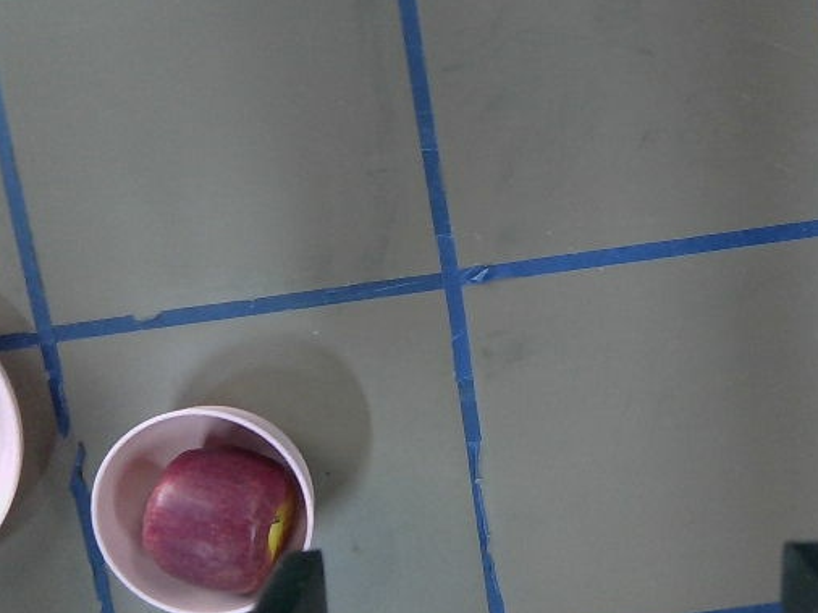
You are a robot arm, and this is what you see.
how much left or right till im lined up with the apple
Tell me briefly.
My estimate is 15.9 cm to the left.
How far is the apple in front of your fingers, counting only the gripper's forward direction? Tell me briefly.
Something like 21.9 cm.
